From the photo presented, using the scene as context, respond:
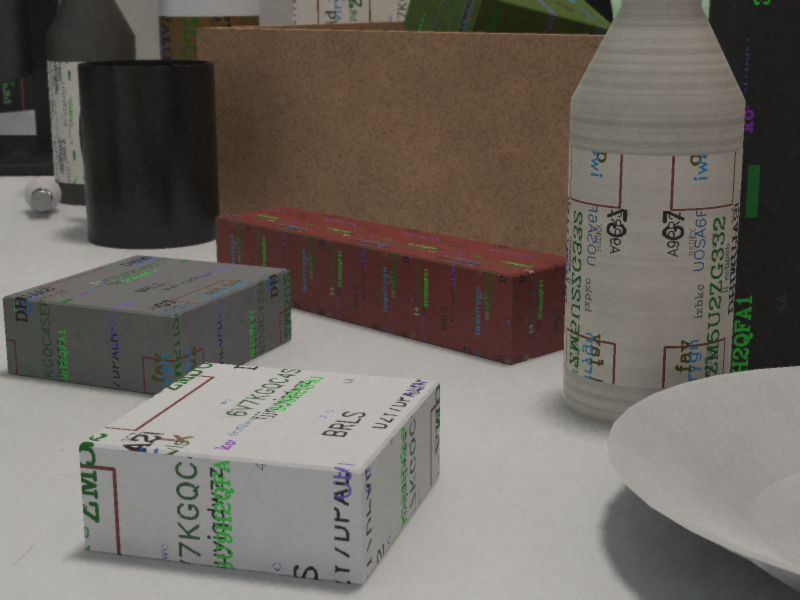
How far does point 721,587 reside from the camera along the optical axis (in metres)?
0.32

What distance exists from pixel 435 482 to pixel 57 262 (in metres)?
0.38

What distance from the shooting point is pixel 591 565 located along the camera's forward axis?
0.33 m

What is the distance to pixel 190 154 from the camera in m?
0.74

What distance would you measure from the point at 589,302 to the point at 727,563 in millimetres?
122

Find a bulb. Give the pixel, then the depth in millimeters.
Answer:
(42, 194), 831 millimeters

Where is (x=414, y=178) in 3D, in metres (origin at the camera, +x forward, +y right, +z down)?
(0.741, 0.008, -0.069)

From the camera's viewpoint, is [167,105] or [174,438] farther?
[167,105]

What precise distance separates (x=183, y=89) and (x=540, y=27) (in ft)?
0.70

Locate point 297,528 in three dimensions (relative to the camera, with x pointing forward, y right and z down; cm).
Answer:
(32.1, -2.5, 5.6)

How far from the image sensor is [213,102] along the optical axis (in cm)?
75.2

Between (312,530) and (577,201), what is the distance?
6.49 inches

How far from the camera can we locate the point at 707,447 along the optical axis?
0.38m

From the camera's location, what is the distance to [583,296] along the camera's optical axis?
0.43 meters

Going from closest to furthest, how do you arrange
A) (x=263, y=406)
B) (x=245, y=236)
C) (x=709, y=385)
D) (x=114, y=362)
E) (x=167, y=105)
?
(x=263, y=406) → (x=709, y=385) → (x=114, y=362) → (x=245, y=236) → (x=167, y=105)

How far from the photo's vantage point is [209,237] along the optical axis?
758mm

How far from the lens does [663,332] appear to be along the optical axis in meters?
0.42

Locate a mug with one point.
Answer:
(149, 152)

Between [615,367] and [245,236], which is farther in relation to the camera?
[245,236]
